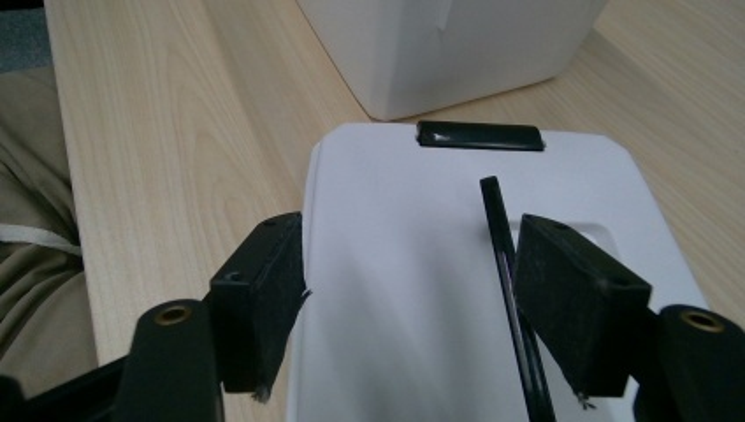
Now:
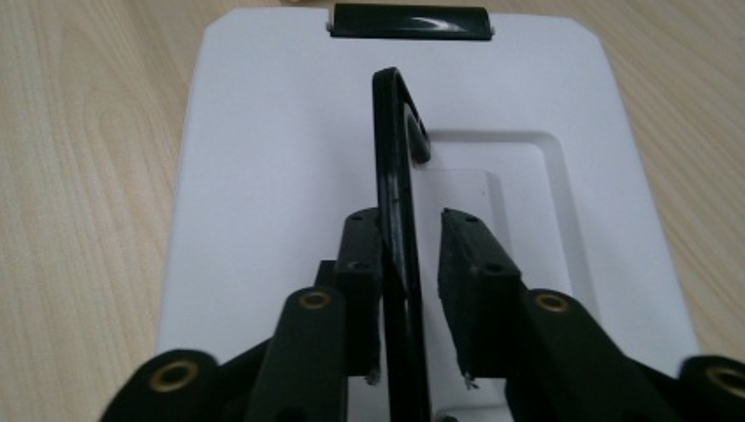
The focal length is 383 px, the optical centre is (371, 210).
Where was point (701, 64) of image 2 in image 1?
[709, 170]
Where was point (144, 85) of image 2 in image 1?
[260, 177]
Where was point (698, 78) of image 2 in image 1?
[708, 181]
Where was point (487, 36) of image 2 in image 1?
[540, 147]
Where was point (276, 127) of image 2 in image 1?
[384, 215]
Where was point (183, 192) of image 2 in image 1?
[314, 265]
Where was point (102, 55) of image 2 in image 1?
[227, 153]
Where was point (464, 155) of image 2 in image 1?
hidden
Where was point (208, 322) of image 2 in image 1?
[341, 376]
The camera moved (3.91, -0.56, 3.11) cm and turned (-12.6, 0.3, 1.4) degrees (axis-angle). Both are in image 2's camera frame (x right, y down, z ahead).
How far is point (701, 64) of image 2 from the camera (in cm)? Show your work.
Same point in image 1: (709, 170)
Lens distortion: small
Corrected for the turn = (709, 170) rotated by (12.6, -0.3, -1.4) degrees = (721, 73)
Parallax in x = 721 - 701 = 20 px
Pixels from centre = 721 - 371 = 350 px
Depth = (focal length * move right - pixels from centre * move ahead) / parallax = (383 * 3.91 - 350 * 3.11) / 20 = (1497.53 - 1088.5) / 20 = 409.03 / 20 = 20.5 cm
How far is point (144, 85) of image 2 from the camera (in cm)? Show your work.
Same point in image 1: (260, 177)
Lens distortion: small
Corrected for the turn = (260, 177) rotated by (12.6, -0.3, -1.4) degrees = (251, 92)
Parallax in x = 251 - 144 = 107 px
Pixels from centre = 251 - 371 = -120 px
Depth = (focal length * move right - pixels from centre * move ahead) / parallax = (383 * 3.91 - (-120) * 3.11) / 107 = (1497.53 - (-373.2)) / 107 = 1870.73 / 107 = 17.5 cm
